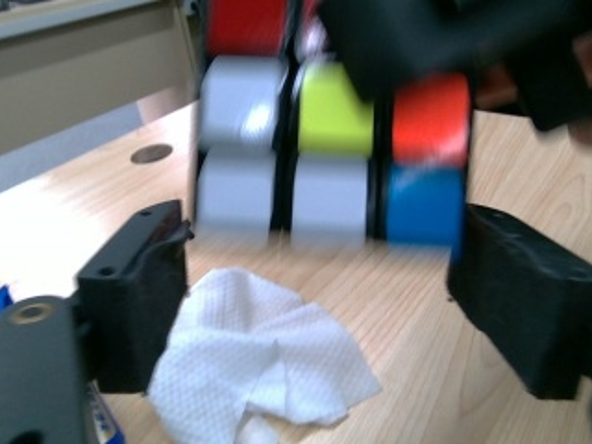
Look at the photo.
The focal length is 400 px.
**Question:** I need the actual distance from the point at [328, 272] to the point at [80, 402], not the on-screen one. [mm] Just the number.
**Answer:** 220

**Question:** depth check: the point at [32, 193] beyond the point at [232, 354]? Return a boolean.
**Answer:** True

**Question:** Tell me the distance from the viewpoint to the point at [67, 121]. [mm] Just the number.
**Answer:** 1484

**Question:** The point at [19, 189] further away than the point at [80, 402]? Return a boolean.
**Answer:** True

